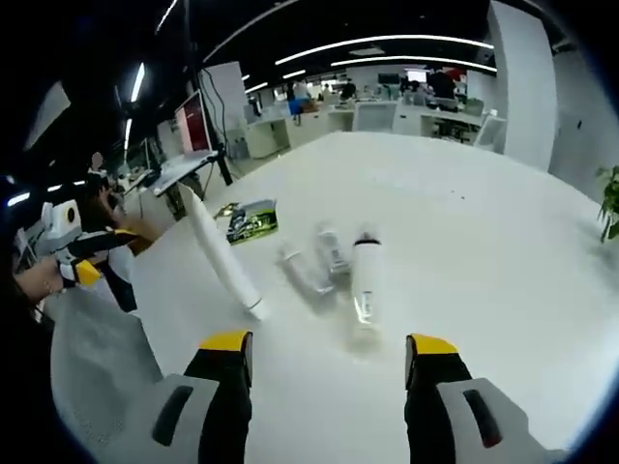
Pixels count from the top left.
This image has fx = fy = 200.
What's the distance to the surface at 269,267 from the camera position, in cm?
Approximately 31.8cm.
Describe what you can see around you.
A white table holds several white tube-like items and a small shiny packet, with the gripper's yellow-tipped fingers in front of them. Behind the table is a large office with desks, long ceiling lights and people in the distance. Another gripper with yellow parts is visible on the left, and some green leaves show at the right edge.
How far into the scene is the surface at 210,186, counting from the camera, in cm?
Approximately 176.3cm.
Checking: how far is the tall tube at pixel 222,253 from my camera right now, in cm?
Approximately 17.4cm.
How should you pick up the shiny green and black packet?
Pinch it gently by an edge so that you don't crush or tear it.
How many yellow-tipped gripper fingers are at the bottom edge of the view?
There are two yellow-tipped fingers at the bottom edge.
